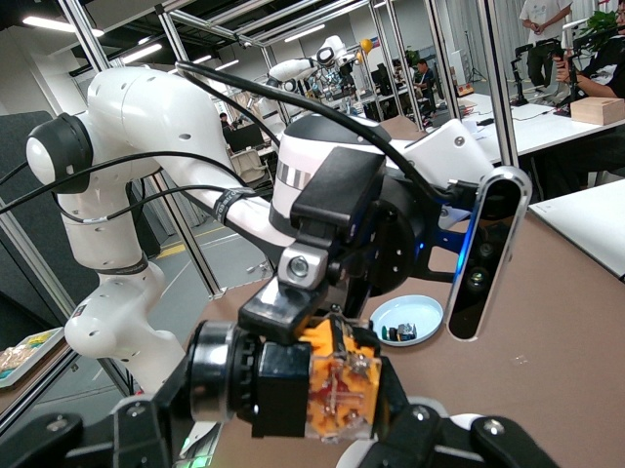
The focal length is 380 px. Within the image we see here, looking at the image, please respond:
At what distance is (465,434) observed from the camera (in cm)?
10.9

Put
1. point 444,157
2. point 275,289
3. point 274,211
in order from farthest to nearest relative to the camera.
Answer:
point 274,211
point 444,157
point 275,289

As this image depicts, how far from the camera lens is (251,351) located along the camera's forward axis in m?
0.135

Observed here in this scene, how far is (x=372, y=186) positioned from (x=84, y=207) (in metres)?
0.535

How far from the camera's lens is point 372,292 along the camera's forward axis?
26.8 centimetres

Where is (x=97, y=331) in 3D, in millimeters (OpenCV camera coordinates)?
(-375, 165, 645)

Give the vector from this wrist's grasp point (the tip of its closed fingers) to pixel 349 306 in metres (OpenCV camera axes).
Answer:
(0.034, -0.012, 0.092)

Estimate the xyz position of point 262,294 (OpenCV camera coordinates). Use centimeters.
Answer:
(-2.1, 2.4, 15.4)

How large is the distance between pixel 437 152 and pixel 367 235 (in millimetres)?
75

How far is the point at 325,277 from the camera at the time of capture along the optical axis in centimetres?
16.9

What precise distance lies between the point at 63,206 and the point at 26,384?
3.633ft

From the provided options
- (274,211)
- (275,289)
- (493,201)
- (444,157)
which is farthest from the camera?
(274,211)

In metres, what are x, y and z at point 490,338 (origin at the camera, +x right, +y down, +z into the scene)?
(0.381, 0.224, 0.814)

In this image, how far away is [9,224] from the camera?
136.4cm

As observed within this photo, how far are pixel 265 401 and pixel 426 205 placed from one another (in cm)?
15.6

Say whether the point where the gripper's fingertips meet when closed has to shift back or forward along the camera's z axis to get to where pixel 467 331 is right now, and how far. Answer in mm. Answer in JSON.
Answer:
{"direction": "forward", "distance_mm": 64}

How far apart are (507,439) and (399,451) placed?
0.031 m

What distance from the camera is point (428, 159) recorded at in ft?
0.790

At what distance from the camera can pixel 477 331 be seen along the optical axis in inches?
8.90

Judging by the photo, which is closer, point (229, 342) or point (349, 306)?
point (229, 342)

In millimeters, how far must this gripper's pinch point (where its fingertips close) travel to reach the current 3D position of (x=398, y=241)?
108

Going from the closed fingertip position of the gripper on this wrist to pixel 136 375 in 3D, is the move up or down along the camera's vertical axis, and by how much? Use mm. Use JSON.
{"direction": "down", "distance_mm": 221}

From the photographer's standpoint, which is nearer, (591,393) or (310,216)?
(310,216)

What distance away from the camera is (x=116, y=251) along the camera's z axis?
66.3 cm

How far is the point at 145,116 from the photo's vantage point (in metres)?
0.439

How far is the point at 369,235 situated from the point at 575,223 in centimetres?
113.0

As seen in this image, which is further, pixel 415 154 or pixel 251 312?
pixel 415 154
